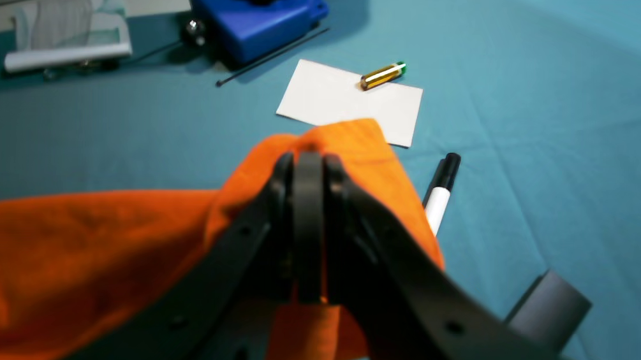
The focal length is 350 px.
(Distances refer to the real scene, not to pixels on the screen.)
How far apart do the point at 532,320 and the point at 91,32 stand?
50.1 cm

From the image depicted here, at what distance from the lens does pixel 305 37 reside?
0.399m

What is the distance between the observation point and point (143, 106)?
0.349m

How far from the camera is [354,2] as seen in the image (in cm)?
42.7

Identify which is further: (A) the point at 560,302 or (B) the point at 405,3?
(B) the point at 405,3

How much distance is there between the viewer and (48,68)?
36.1 cm

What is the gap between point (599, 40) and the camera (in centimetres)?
41.0

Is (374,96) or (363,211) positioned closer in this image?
(363,211)

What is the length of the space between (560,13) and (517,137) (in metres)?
0.200

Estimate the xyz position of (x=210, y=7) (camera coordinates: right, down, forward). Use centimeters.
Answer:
(-11.0, -17.1, 35.6)

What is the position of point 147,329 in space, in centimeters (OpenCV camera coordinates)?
(-2.8, 2.4, 5.4)

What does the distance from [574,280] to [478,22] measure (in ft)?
0.981

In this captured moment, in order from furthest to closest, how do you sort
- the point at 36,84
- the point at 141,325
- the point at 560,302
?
the point at 36,84
the point at 560,302
the point at 141,325

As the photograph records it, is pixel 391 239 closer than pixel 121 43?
Yes

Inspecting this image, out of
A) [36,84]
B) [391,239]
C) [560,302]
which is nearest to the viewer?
[391,239]

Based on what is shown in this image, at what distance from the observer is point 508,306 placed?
0.277 m

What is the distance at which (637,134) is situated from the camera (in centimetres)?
35.4

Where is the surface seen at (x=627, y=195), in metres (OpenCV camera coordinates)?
(0.286, 0.015, 0.325)

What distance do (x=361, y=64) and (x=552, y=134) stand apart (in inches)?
8.06

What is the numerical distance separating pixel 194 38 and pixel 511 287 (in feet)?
1.221

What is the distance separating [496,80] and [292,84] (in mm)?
218

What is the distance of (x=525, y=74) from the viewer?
38.4cm

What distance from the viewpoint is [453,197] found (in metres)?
0.317
